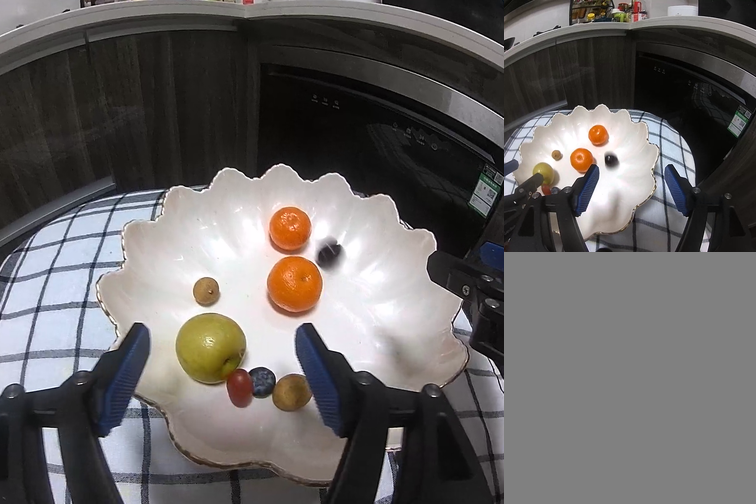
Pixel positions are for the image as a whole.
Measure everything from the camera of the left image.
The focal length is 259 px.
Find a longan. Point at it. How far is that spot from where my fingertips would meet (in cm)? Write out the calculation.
Where the fingertips would meet: at (221, 328), depth ≈ 13.1 cm
Longan: at (206, 290), depth ≈ 21.3 cm
Ahead = object depth − fingertip depth = 21.3 − 13.1 = 8.2 cm
Right of the fingertips ≈ -1.3 cm
Down from the fingertips ≈ -1.0 cm
Total distance = √(ahead² + right² + down²) = √(8.2² + (-1.3)² + (-1.0)²) = 8.4 cm
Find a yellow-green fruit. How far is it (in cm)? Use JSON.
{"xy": [211, 348], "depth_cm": 15.1}
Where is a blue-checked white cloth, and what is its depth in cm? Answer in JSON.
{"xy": [57, 269], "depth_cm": 26.0}
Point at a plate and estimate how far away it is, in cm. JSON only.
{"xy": [385, 332], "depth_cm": 18.8}
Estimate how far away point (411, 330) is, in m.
0.17
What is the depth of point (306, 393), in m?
0.15
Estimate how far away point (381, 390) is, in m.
0.06
